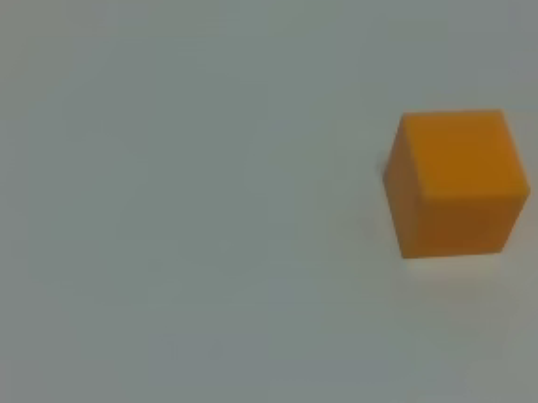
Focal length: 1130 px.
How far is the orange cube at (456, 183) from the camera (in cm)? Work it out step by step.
Real span ≈ 5.4 cm
Edge pixels: (452, 113), (460, 253)
Span in the image = sqrt((460 - 452)^2 + (253 - 113)^2) = 140 px
Distance = focal length * real span / span in the image = 1130 * 5.4 / 140 = 43.6 cm
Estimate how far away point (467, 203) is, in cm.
41.1
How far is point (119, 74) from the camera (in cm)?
47.7
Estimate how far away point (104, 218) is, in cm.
43.2
